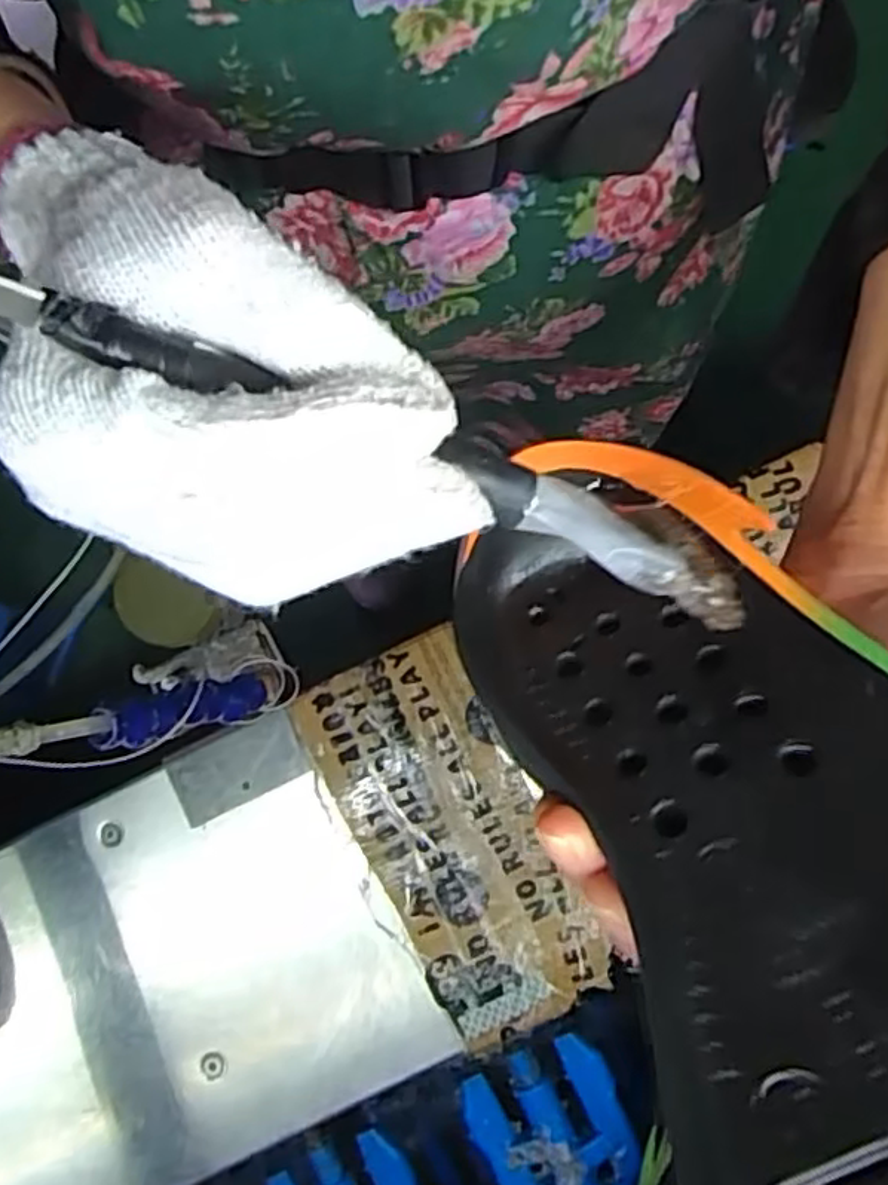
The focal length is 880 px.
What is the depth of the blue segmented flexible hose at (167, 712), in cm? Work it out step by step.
Edge pixels: (92, 738), (267, 690)
Physical span ≈ 10.2 cm
Apparent span = √((267 - 92)² + (738 - 690)²) = 181 px
Distance from the camera = focal length · physical span / apparent span = 880 · 10.2 / 181 = 49.6 cm
